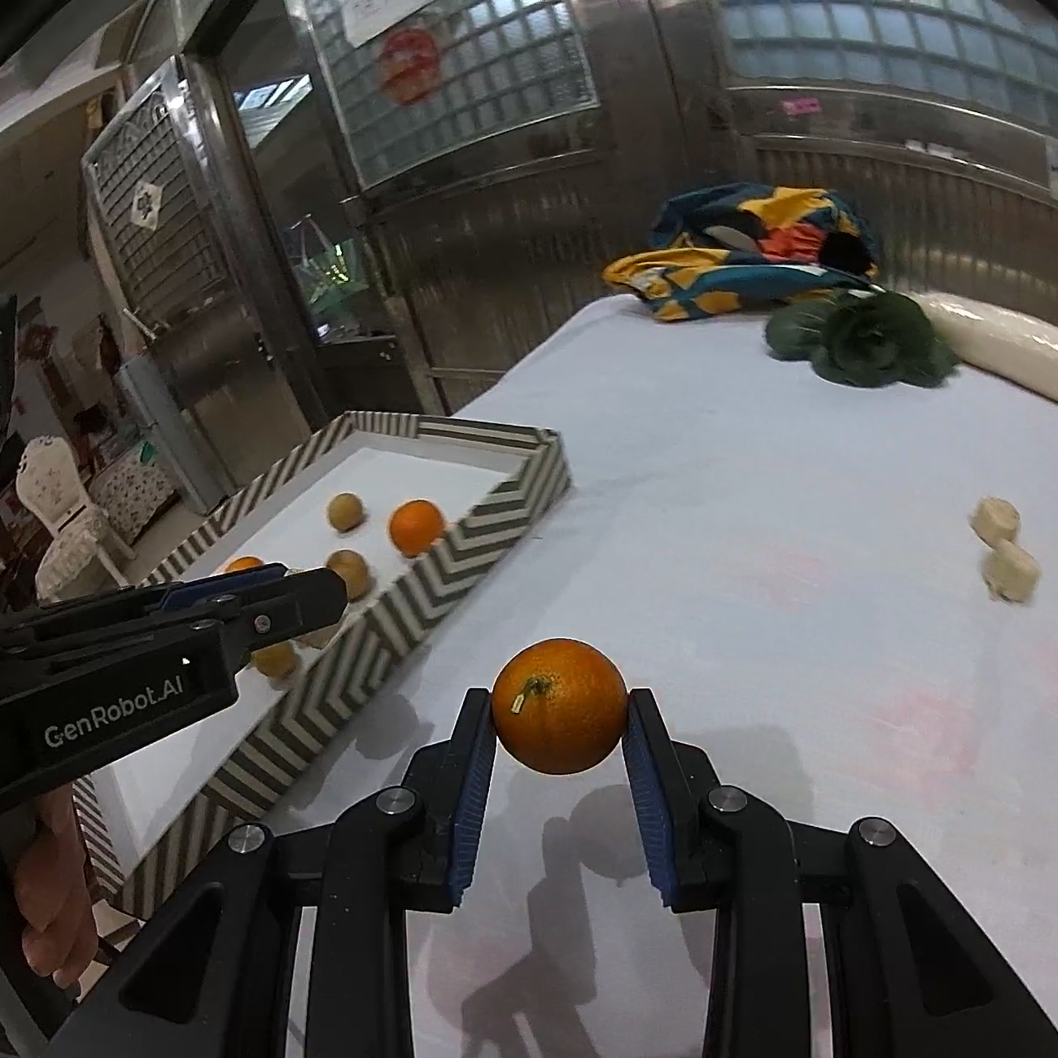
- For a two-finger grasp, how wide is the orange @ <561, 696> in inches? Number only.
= 1.2
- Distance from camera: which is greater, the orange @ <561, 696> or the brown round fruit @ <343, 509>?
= brown round fruit
